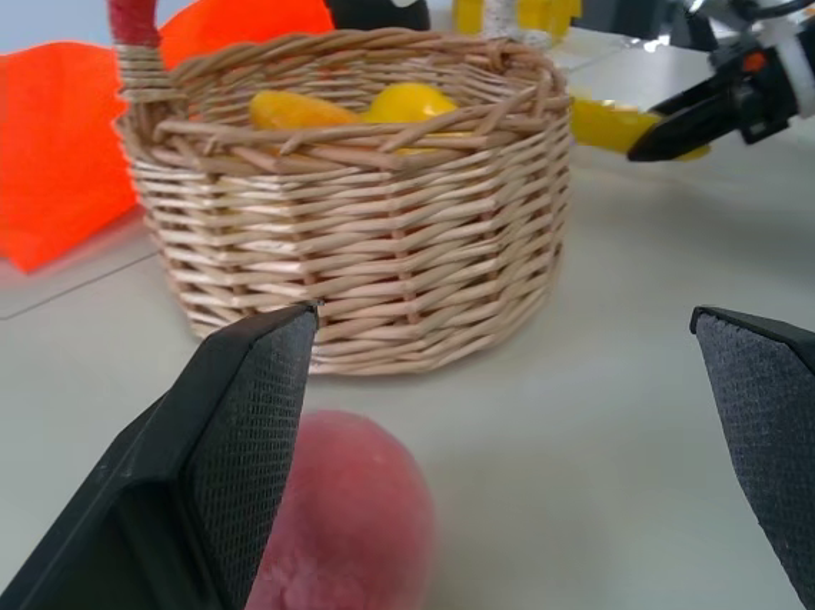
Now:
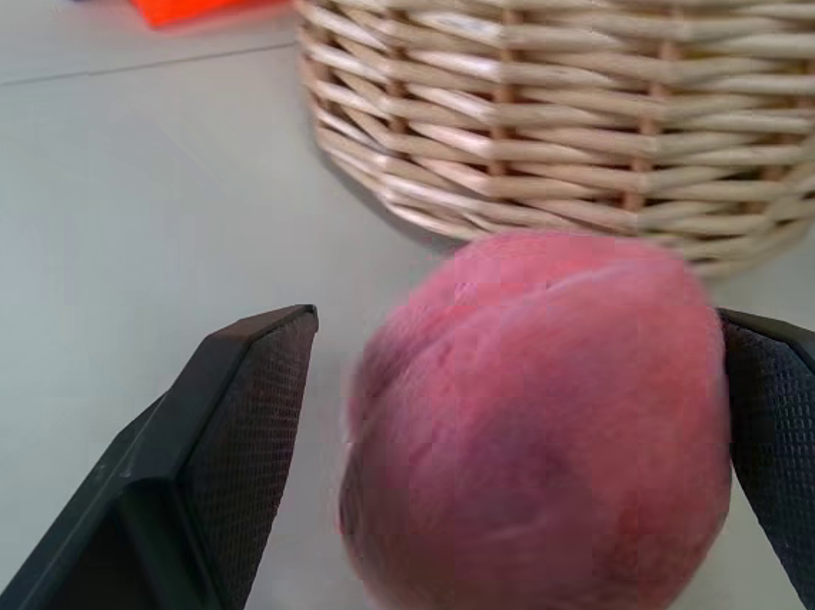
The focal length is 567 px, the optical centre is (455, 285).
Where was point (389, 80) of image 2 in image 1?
[234, 285]
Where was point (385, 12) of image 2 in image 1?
[219, 246]
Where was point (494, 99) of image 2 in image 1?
[304, 283]
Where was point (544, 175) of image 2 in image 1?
[352, 317]
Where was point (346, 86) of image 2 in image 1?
[205, 292]
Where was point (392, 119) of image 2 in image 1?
[243, 308]
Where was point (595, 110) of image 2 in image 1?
[368, 274]
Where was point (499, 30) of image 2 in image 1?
[293, 246]
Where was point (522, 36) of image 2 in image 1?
[308, 245]
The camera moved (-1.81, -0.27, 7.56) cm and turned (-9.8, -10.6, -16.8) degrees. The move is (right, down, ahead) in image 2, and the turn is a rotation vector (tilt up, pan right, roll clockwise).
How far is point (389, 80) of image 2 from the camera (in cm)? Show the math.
Match in image 1: (234, 285)
Lens distortion: small
With the camera's turn undone = (234, 285) rotated by (9.8, 10.6, 16.8) degrees = (366, 143)
Shift in y = 143 - 80 = 63 px
Pixels from centre = 143 - 285 = -142 px
Depth = (focal length * move down - pixels from centre * move ahead) / shift = (567 * (-0.27) - (-142) * 7.56) / 63 = (-153.09 - (-1073.52)) / 63 = 920.43 / 63 = 14.6 cm
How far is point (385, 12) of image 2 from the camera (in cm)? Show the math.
Match in image 1: (219, 246)
Lens distortion: small
With the camera's turn undone = (219, 246) rotated by (9.8, 10.6, 16.8) degrees = (362, 101)
Shift in y = 101 - 12 = 89 px
Pixels from centre = 101 - 285 = -184 px
Depth = (focal length * move down - pixels from centre * move ahead) / shift = (567 * (-0.27) - (-184) * 7.56) / 89 = (-153.09 - (-1391.04)) / 89 = 1237.95 / 89 = 13.9 cm
